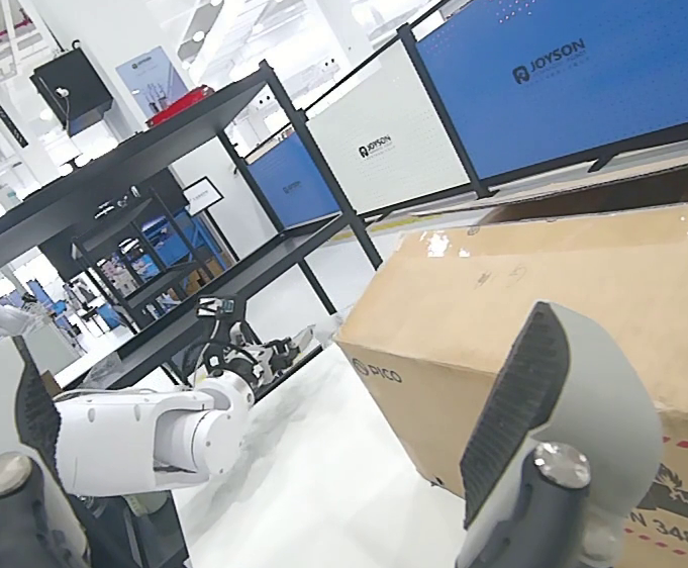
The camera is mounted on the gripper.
camera-nearest of point x=553, y=291 and point x=453, y=179:
point x=553, y=291
real distance point x=453, y=179 to point x=477, y=281 (m):
3.2
which farther point x=628, y=304 or point x=653, y=68:
point x=653, y=68
point x=477, y=281 depth (m):
0.3
